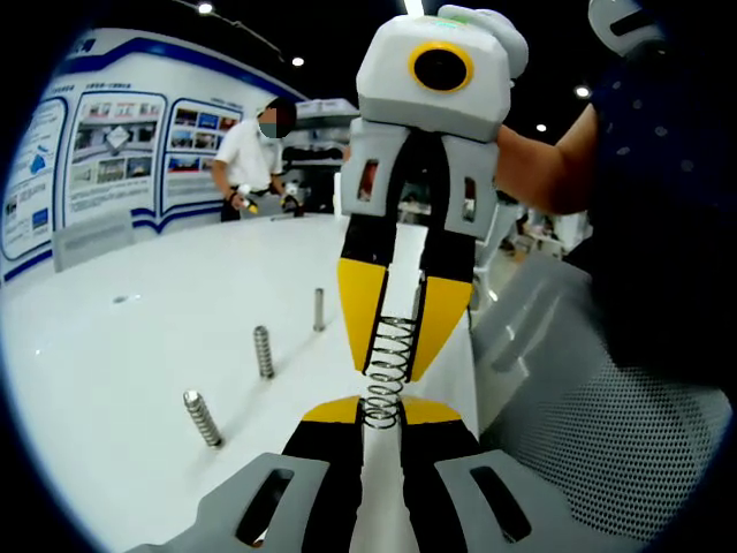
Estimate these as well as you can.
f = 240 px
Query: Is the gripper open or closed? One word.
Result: Closed
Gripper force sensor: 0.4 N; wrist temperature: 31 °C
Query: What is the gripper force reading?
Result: The gripper force reading is 0.4 N.
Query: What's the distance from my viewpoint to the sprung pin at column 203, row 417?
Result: 4.7 inches
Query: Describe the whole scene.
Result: Two grippers with yellow tips, one at the bottom and one opposite, hold a coiled metal spring above a white table. Three metal pins stand on the table to the left, some with springs around them. In the background, a person in a white shirt stands by a wall of blue and white display panels, and another person in dark clothing is on the right.
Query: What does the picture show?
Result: It shows two yellow-tipped grippers holding a metal spring over a white table with metal pins standing on it.
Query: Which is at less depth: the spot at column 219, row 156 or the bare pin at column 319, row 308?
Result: the bare pin at column 319, row 308
